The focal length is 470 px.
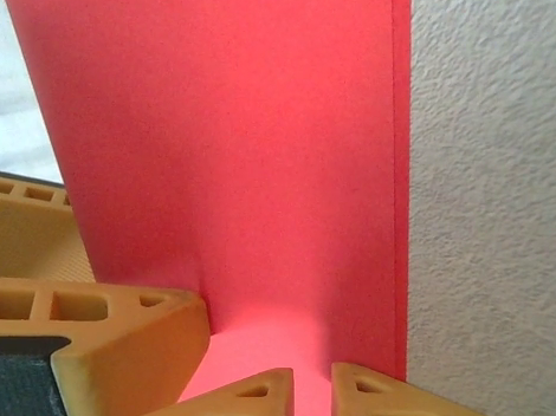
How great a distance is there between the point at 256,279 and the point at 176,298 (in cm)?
2.0

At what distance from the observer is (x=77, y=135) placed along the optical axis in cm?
11.0

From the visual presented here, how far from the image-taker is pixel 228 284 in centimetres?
10.5

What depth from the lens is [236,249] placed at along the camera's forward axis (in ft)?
0.324

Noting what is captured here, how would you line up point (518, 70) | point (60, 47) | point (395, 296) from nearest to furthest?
point (518, 70), point (395, 296), point (60, 47)

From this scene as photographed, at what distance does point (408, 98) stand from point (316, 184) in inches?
0.93

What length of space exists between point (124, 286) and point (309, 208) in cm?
4.7

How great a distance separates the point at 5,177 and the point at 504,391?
0.148 metres

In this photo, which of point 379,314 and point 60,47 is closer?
point 379,314

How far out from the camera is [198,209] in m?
0.100

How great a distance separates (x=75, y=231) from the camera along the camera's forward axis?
0.474 feet

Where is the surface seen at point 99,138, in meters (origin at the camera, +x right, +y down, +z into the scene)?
(-0.039, -0.015, 0.107)

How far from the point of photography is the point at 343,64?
0.066 metres

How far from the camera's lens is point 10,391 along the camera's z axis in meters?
0.075

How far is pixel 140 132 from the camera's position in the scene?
0.100 metres

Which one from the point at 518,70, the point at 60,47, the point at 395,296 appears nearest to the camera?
the point at 518,70

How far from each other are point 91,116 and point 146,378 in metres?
0.057

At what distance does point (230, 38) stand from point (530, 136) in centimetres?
5.0

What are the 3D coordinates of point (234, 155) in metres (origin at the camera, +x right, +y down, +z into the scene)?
(-0.008, -0.010, 0.088)

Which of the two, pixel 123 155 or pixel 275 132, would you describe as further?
pixel 123 155

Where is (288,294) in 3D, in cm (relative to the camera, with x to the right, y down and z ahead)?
(0.2, 1.8, 9.4)

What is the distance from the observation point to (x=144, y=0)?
8.4 cm

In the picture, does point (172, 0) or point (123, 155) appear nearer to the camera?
point (172, 0)
